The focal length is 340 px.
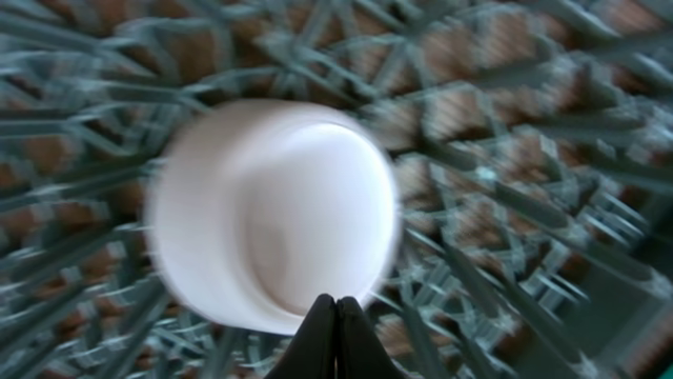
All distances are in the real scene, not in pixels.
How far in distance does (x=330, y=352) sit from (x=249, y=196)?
0.08m

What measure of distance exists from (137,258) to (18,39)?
0.474ft

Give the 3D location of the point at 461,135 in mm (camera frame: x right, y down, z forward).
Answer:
(83, -37, 229)

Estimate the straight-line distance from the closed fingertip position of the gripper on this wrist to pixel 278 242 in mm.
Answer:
56

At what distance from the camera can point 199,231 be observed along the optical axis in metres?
0.13

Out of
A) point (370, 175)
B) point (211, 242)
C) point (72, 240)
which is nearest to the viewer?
point (211, 242)

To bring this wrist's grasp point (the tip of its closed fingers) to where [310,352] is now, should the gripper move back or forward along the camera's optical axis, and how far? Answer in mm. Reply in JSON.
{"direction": "back", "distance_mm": 32}

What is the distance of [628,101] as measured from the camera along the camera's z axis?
224 millimetres

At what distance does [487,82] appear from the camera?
223 mm

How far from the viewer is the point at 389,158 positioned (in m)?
0.23

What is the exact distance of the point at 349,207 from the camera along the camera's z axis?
6.02 inches

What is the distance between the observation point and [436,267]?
0.24 meters

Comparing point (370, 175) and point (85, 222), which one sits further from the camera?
point (85, 222)

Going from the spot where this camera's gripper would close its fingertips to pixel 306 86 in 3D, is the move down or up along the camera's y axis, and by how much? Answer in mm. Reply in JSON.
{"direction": "up", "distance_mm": 98}

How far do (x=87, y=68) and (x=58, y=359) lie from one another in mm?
203

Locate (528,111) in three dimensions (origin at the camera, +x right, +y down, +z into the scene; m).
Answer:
(0.129, -0.054, 0.229)

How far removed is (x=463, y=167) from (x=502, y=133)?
39 mm

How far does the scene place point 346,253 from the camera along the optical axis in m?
0.15

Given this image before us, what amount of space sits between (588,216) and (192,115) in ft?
0.91

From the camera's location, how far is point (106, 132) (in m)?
0.21

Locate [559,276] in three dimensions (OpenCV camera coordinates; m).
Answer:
(0.162, 0.062, 0.246)

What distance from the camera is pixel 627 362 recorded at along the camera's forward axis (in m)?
0.20

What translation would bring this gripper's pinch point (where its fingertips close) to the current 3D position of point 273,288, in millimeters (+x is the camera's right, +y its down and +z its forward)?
(-26, 7, 47)

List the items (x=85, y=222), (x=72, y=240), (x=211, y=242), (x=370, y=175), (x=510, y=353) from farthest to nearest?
1. (x=510, y=353)
2. (x=85, y=222)
3. (x=72, y=240)
4. (x=370, y=175)
5. (x=211, y=242)

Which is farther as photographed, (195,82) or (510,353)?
(510,353)

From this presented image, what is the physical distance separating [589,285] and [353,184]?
0.687ft
